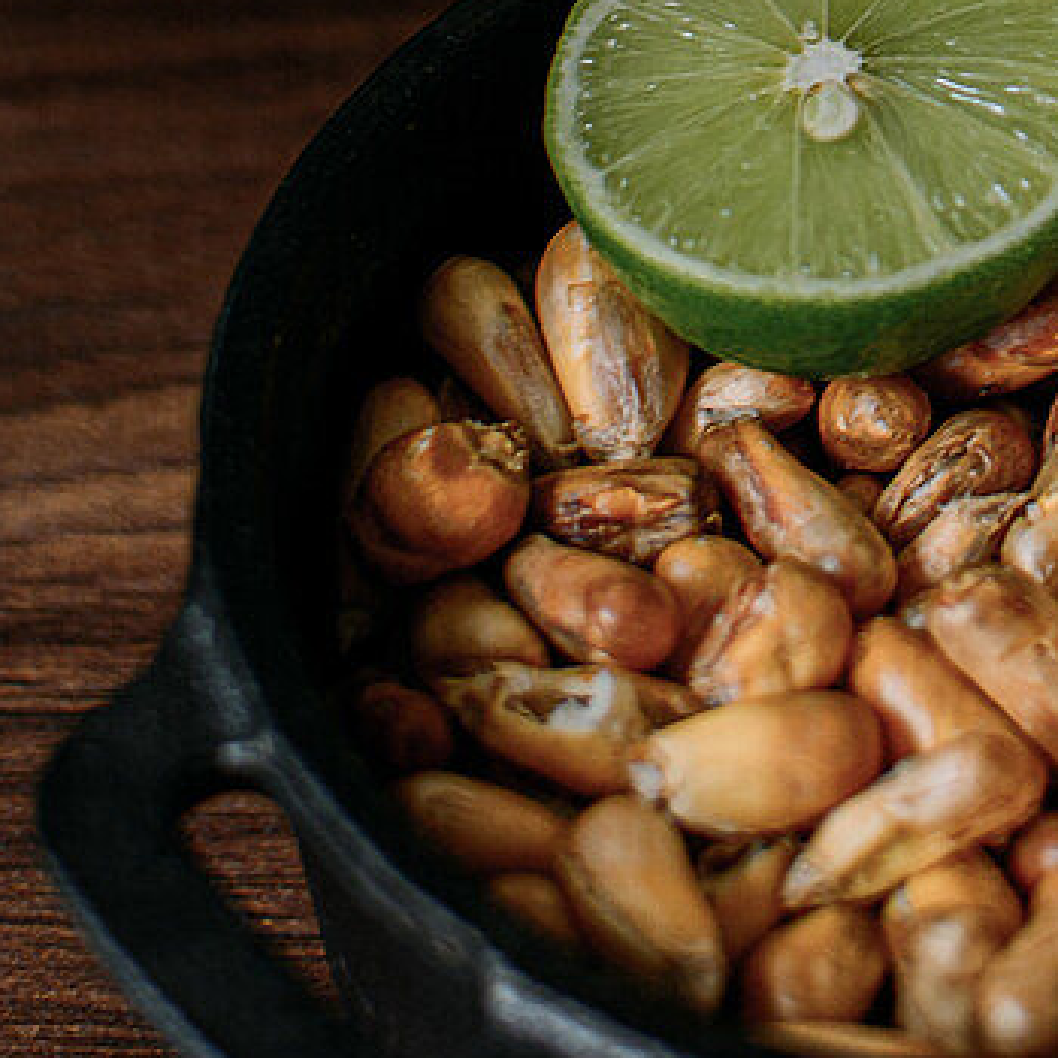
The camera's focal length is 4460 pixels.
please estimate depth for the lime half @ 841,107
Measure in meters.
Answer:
Approx. 0.367 meters.
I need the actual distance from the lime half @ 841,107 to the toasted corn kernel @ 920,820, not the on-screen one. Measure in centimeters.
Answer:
Approx. 5.9 centimeters.
